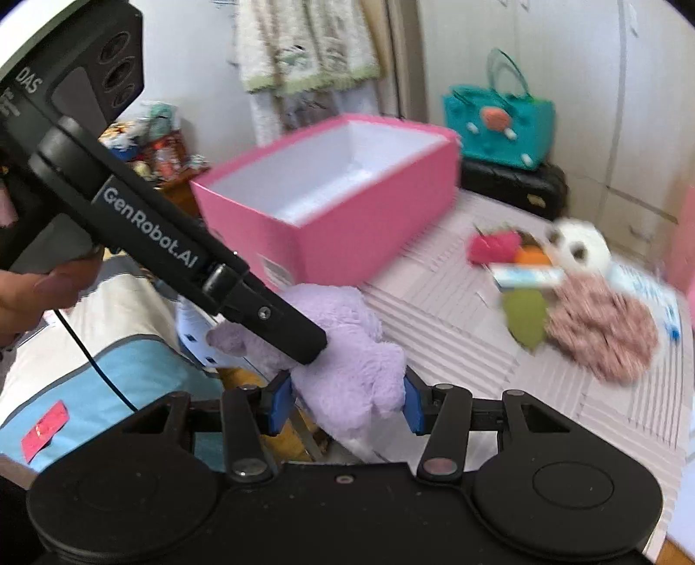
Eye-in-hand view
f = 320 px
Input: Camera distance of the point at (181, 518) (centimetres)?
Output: 3.9
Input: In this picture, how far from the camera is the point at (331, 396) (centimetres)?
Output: 12.1
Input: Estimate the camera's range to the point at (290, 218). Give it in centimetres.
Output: 46.2
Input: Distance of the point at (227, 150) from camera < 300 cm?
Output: Yes.
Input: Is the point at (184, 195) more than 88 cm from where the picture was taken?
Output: Yes.
